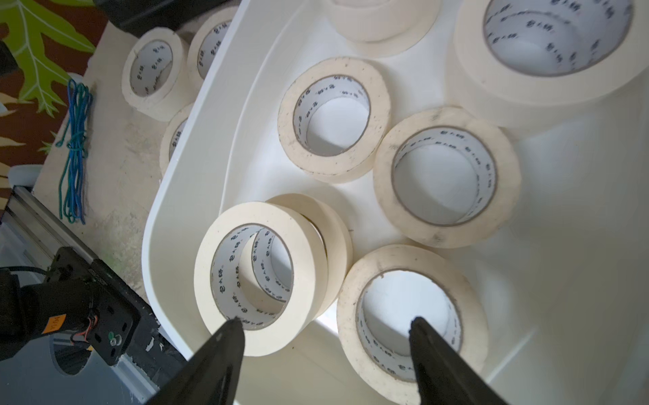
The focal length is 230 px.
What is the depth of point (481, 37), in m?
0.16
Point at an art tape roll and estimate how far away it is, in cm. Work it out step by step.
Location: (348, 78)
Edge pixels: (309, 173), (359, 59)
Span in pixels = √((359 - 309)² + (173 - 59)²) = 124 px
True span ≈ 11.7 cm
Depth = focal length × true span / span in pixels = 230 × 11.7 / 124 = 21.7 cm
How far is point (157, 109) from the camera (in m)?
0.32
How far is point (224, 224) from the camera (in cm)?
20.4
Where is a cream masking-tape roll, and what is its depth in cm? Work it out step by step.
Location: (445, 127)
Edge pixels: (414, 240), (476, 119)
Span in pixels = √((476 - 414)² + (240 - 119)²) = 136 px
True span ≈ 10.7 cm
Depth = focal length × true span / span in pixels = 230 × 10.7 / 136 = 18.1 cm
